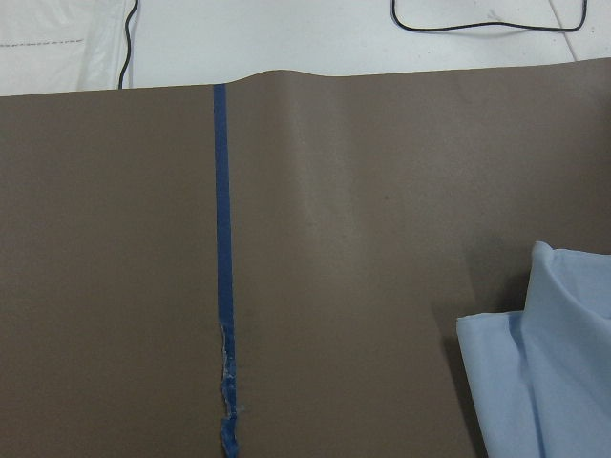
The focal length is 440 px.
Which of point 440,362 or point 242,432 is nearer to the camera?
point 242,432

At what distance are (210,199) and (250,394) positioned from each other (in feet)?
0.462

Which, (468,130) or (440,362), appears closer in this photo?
(440,362)

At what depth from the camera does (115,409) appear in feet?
0.894

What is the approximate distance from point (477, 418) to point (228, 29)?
1.611 ft

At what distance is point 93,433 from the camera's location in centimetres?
26.7

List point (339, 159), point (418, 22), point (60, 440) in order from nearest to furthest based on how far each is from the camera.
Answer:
point (60, 440) < point (339, 159) < point (418, 22)

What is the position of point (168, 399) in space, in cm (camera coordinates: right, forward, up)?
(-8.5, 27.6, -10.4)

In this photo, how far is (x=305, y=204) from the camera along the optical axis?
32.9 cm

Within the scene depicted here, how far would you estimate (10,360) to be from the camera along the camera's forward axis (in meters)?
0.283

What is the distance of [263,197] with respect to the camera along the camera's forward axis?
1.087 feet

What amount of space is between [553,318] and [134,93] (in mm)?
349

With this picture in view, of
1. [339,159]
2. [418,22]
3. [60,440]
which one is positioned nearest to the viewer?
[60,440]

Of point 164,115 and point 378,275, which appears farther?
point 164,115

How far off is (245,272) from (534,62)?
45.0 cm

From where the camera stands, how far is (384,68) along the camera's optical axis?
52.1 cm

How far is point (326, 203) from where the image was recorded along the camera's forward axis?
13.01 inches

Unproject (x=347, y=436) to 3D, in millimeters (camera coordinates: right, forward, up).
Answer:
(26, 270, -125)

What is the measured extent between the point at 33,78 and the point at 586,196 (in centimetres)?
56.0

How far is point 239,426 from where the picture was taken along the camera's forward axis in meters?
0.270

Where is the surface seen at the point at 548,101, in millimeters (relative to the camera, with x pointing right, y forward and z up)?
(204, 373, 110)

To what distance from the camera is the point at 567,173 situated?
0.346 m

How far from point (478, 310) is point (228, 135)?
0.227m
